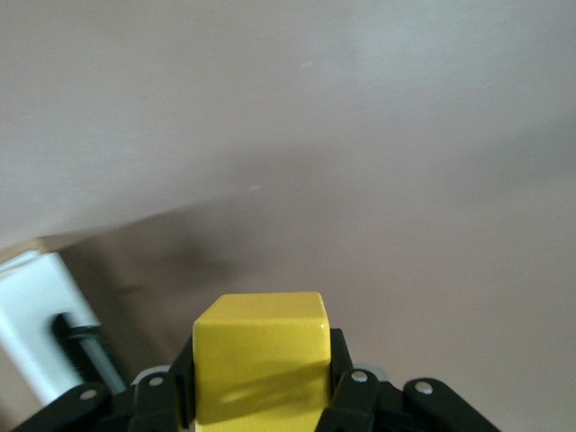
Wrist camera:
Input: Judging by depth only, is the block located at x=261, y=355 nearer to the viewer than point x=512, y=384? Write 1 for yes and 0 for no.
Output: 1
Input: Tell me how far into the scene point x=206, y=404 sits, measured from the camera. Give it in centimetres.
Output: Depth: 13.3 centimetres.
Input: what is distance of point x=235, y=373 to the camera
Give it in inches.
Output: 5.3 inches, roughly.
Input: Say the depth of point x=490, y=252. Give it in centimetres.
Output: Somewhere near 43.1 centimetres.
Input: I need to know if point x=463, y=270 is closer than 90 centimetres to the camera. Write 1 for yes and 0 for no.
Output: 1
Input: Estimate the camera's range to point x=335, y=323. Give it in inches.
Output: Point x=335, y=323 sits about 18.8 inches away.
